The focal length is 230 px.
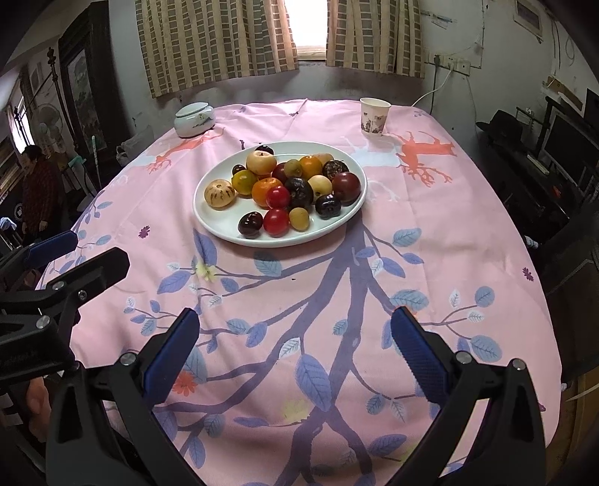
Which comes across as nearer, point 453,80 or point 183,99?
point 453,80

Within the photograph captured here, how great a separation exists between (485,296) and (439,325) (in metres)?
0.079

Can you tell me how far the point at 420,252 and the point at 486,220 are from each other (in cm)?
15.0

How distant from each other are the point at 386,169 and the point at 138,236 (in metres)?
0.444

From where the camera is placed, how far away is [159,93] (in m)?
1.005

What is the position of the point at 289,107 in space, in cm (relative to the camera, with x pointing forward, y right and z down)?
(63.3, -2.4, -43.0)

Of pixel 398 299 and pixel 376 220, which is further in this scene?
pixel 376 220

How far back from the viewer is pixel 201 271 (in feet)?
0.857

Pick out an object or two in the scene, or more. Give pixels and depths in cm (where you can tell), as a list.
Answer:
- lidded white ceramic jar [194, 120]: 55.4 cm
- person [35, 187]
- white plate [220, 228]
- paper cup [374, 117]: 43.6 cm
- pale striped fruit [219, 193]: 30.8 cm

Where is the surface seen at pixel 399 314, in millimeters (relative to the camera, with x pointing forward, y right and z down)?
(100, 50, 34)

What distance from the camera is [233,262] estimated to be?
27.2 cm

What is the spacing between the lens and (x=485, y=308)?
0.613ft

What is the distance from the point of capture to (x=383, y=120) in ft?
1.463

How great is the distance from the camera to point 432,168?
1.199 ft

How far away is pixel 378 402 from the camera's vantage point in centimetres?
15.4

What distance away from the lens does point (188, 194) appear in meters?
0.371

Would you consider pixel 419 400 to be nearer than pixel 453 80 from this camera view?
Yes

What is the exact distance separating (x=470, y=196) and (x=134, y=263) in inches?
21.59
